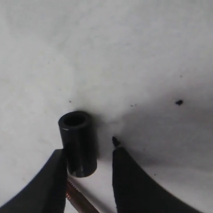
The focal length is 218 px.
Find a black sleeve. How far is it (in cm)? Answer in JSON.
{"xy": [77, 139], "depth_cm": 11.0}
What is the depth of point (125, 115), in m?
0.11
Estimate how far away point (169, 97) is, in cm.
9.5
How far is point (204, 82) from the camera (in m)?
0.09
